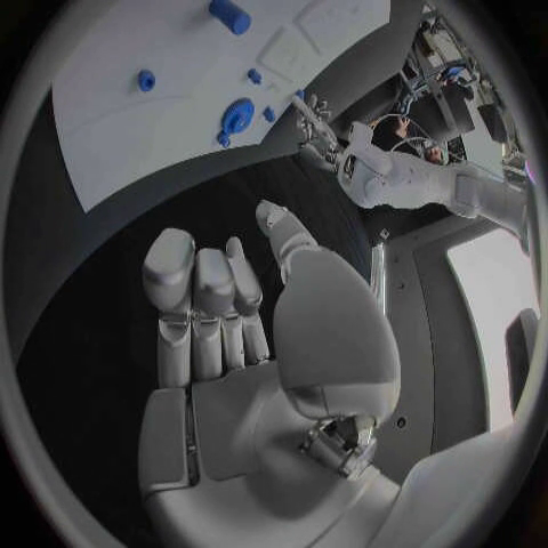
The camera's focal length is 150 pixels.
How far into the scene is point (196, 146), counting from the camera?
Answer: About 0.206 metres
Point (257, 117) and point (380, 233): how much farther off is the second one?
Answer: About 2.164 metres
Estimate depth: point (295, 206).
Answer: About 1.144 metres
